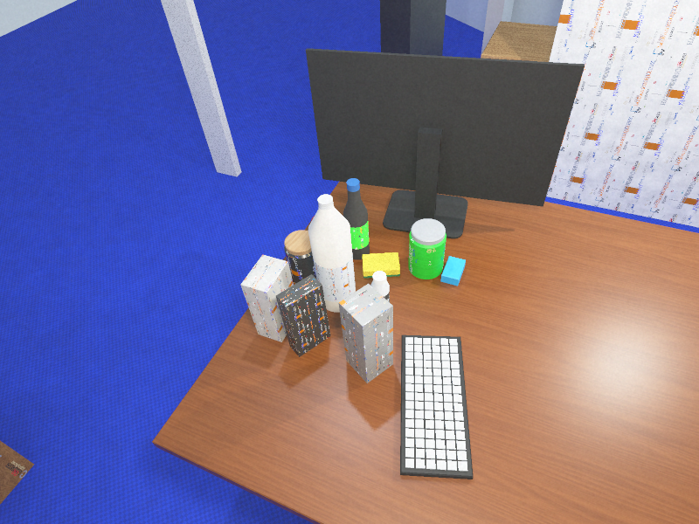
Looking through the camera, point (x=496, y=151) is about 116cm away.
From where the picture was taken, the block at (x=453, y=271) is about 118cm away.
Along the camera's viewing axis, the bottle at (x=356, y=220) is 116cm out.
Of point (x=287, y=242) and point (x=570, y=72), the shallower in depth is point (x=570, y=72).
